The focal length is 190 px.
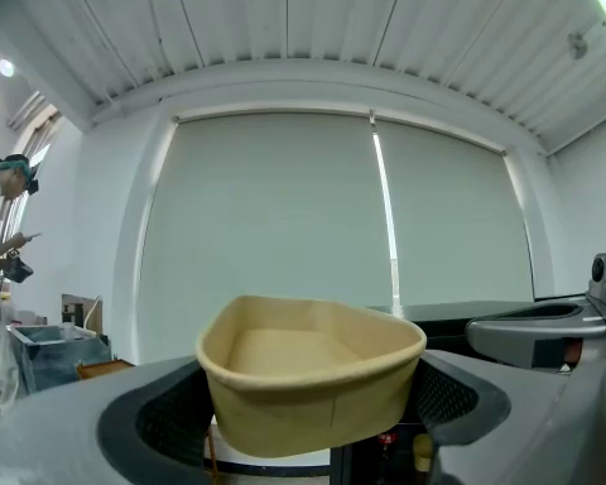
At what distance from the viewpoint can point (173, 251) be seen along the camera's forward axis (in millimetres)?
1139

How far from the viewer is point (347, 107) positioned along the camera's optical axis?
4.675 ft

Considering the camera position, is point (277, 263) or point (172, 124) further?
point (172, 124)

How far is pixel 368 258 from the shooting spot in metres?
1.151

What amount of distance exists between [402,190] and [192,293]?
5.217 feet

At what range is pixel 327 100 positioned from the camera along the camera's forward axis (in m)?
1.382

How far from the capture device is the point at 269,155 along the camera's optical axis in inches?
52.36

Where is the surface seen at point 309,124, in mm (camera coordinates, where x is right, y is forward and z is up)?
(48, 1422, 947)

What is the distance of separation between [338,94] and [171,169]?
4.719ft

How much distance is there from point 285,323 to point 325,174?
1254 millimetres

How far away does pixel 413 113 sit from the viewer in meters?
1.396

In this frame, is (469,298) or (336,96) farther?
(336,96)

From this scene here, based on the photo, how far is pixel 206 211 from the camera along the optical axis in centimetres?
121.3

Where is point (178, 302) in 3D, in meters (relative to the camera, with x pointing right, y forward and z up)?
(-0.793, 1.055, -0.362)

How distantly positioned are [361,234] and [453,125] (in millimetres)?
1544

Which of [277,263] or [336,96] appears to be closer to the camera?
[277,263]

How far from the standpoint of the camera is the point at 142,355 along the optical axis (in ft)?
3.114

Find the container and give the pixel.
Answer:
[283,355]
